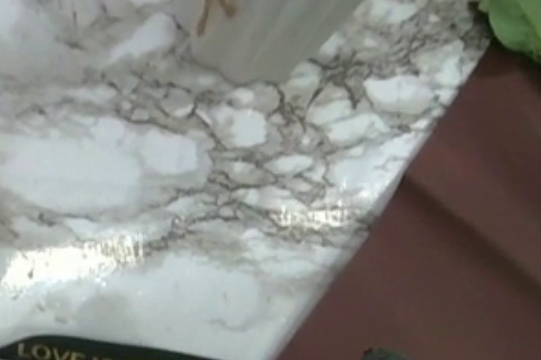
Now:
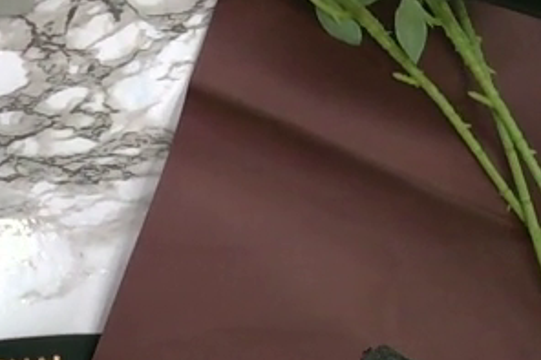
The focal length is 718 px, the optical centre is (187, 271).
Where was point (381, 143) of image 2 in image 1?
out of view
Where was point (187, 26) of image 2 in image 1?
[411, 128]
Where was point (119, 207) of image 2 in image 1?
[311, 268]
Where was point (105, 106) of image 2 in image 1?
[323, 179]
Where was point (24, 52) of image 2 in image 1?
[269, 115]
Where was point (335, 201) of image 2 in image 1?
[501, 315]
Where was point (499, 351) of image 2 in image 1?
out of view
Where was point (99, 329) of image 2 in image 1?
out of view
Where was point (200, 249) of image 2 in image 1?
[370, 324]
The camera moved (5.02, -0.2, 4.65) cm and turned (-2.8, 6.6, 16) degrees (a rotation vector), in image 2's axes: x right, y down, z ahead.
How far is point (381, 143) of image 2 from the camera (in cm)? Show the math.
Match in image 1: out of view, so can't triangulate
Estimated depth ≈ 38.3 cm
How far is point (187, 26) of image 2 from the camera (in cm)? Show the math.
Match in image 1: (411, 128)
Lens distortion: small
Without the rotation = (411, 128) rotated by (2.8, -6.6, -16) degrees = (275, 51)
Disparity in x = 275 - 187 = 88 px
Pixels from centre = 275 - 187 = 88 px
Depth = (focal length · move right - pixels from centre · move ahead) / disparity = (718 · 5.02 - 88 · 4.65) / 88 = (3604.36 - 409.2) / 88 = 3195.16 / 88 = 36.3 cm
